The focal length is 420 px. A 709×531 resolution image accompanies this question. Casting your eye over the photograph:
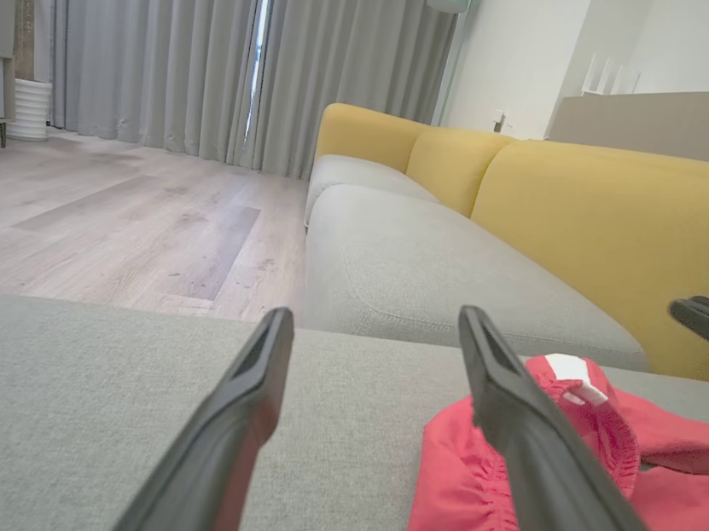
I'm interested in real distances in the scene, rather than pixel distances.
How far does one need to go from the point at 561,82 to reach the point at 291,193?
176.7 centimetres

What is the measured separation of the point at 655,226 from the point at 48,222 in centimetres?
181.8

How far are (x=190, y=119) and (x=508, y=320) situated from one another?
3339 mm

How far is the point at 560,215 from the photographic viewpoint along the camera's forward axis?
3.617 feet

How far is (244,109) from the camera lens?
11.090 feet

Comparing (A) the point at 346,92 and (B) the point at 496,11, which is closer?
(B) the point at 496,11

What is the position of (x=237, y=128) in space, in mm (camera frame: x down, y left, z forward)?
(-1091, 926, 3421)

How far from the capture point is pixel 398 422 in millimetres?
293

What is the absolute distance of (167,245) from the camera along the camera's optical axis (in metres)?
1.543

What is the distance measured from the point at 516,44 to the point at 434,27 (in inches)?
51.65

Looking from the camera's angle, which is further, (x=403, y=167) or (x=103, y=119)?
(x=103, y=119)

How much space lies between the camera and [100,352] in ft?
1.021

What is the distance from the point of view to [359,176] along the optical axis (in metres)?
1.826

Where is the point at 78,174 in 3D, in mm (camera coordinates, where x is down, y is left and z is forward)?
(-461, 1392, 2169)

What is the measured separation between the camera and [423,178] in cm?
231.9

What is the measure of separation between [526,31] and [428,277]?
2046mm

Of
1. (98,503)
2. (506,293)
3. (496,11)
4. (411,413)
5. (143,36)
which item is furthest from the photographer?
(143,36)

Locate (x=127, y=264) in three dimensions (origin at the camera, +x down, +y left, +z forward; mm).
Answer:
(-1, 703, 1320)

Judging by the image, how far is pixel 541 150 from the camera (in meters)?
1.333

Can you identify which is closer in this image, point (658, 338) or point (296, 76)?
point (658, 338)

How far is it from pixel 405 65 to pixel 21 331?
3552 millimetres

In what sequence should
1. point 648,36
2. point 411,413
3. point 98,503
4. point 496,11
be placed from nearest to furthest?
point 98,503
point 411,413
point 648,36
point 496,11

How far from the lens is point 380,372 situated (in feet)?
1.175
